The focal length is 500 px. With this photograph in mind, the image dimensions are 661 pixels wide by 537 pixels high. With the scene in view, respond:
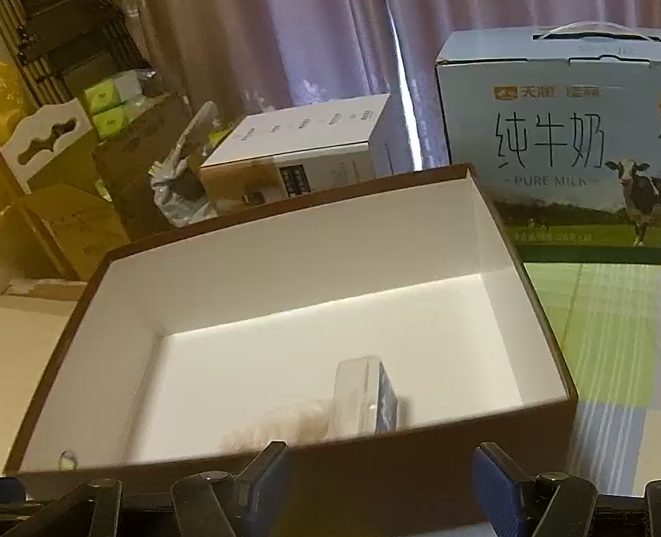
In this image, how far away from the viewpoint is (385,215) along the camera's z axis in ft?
1.42

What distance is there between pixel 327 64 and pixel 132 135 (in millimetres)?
614

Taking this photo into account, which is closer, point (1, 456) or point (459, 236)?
point (459, 236)

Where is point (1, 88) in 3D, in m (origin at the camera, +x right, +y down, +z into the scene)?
(-0.993, -0.567, 1.218)

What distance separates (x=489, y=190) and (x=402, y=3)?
100.4 centimetres

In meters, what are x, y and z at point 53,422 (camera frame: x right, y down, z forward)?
(-0.205, 0.104, 0.318)

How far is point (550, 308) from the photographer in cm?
40.8

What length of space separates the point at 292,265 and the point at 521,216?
212mm

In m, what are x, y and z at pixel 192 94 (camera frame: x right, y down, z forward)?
(-0.492, -0.618, 1.672)

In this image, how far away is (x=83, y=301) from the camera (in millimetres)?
402

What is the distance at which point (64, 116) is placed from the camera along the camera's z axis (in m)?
1.34

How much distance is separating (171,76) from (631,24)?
4.837 feet

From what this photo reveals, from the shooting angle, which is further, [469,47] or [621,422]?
[469,47]

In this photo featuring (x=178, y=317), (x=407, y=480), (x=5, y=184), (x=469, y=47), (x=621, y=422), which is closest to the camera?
(x=407, y=480)

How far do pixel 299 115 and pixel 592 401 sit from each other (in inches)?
16.34

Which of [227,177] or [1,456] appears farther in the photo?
[1,456]

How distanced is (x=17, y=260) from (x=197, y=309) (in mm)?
1344

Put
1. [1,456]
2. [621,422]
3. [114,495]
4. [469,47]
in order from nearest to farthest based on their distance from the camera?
[114,495], [621,422], [469,47], [1,456]

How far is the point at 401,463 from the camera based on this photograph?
229 mm

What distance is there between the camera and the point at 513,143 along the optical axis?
391 mm

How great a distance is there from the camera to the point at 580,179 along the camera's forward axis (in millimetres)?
389

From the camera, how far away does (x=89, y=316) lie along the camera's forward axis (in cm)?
40.0

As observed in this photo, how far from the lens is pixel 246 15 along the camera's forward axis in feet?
4.66
